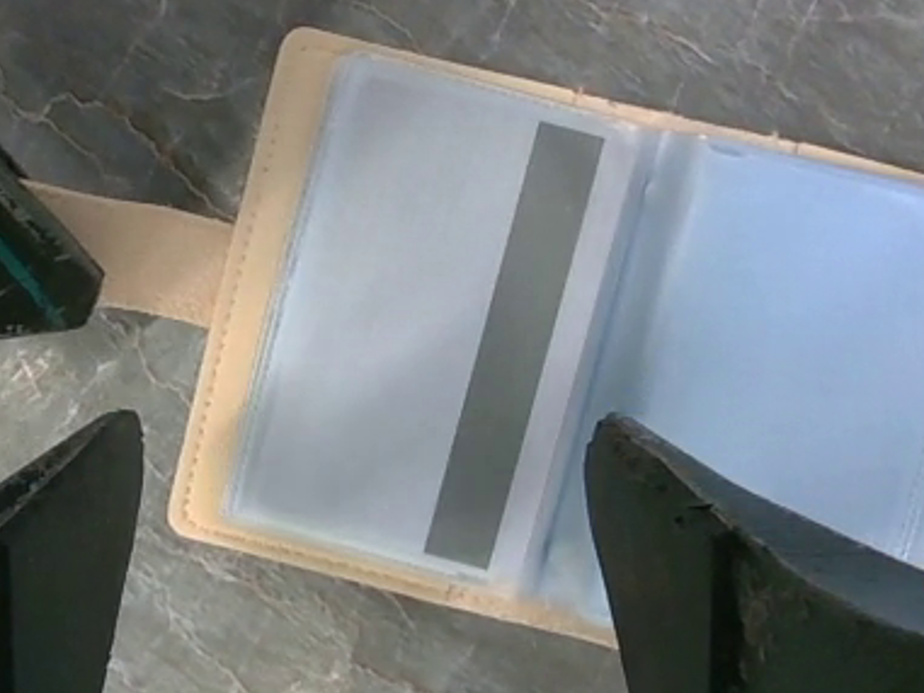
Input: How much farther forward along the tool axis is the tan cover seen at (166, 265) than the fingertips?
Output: Around 0.051 m.
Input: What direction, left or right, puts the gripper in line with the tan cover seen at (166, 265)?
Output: Left.
